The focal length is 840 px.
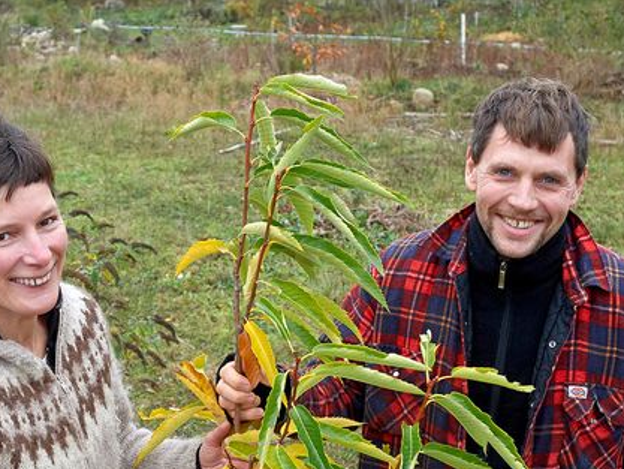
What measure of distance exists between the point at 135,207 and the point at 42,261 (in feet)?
20.8

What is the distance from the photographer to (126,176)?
870cm

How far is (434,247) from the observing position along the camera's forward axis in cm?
186

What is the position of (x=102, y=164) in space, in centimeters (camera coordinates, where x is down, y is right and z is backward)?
(-77, -231, -915)

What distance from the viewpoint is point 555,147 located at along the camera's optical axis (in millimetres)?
1687

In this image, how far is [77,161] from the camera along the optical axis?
9280mm

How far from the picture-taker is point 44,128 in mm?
10852

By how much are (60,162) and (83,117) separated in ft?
8.07

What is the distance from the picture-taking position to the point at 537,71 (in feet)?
46.1

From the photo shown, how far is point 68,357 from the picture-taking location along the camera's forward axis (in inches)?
60.6

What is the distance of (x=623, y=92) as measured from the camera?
12.8 meters

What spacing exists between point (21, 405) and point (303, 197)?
63 centimetres

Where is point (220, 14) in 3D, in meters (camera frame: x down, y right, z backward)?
(-6.08, -2.59, -23.76)

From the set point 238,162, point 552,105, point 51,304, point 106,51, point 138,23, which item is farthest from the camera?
point 138,23

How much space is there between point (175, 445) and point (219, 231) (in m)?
5.41

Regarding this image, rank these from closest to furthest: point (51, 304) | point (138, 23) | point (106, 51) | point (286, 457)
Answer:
point (286, 457) < point (51, 304) < point (106, 51) < point (138, 23)

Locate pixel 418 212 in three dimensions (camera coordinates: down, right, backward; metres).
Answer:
(-0.18, 0.88, -7.35)

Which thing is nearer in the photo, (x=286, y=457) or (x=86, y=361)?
(x=286, y=457)

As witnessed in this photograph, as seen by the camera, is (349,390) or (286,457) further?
(349,390)

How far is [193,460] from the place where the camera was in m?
1.63

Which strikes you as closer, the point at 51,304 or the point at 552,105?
the point at 51,304

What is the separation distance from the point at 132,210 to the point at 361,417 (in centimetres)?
595

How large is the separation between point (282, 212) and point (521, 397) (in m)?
0.64
